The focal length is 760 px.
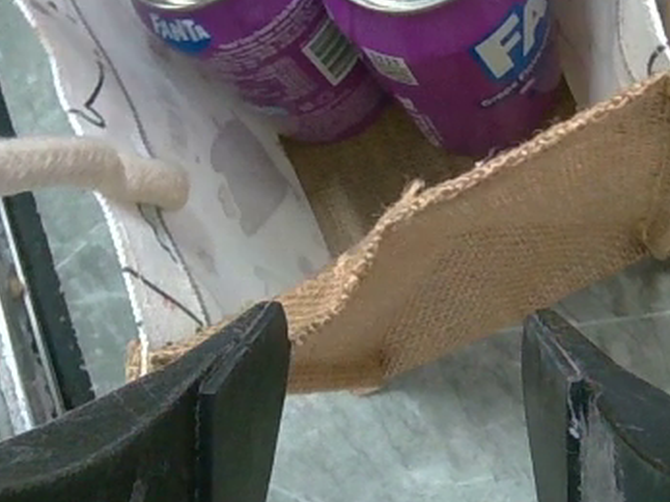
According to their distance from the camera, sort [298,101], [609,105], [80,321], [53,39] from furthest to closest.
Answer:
[80,321]
[298,101]
[53,39]
[609,105]

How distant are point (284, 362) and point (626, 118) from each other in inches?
3.20

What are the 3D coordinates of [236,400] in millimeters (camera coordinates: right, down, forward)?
(-13, 20, 105)

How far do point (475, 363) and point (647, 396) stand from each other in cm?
19.4

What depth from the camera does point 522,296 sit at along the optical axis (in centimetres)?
25.5

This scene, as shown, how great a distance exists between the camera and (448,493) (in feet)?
0.921

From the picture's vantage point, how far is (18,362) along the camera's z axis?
36.2cm

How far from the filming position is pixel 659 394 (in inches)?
3.70

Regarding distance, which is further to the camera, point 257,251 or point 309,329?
point 257,251

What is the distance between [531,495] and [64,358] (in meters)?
0.220

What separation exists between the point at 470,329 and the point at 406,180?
0.071m

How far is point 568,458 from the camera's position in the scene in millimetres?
99

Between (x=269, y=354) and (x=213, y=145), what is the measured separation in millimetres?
140

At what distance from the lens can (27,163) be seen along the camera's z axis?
0.152 meters

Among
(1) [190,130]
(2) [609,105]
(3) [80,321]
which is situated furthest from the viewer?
(3) [80,321]

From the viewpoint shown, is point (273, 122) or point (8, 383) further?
point (8, 383)

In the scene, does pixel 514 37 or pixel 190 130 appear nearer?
pixel 514 37

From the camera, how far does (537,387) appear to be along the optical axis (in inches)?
4.90

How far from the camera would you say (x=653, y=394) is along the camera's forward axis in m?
0.094

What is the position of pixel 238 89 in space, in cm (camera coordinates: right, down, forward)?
(-3.3, -5.6, 26.7)

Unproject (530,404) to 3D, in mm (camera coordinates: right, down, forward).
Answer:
(35, 27, 132)

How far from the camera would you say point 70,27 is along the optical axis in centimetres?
21.3
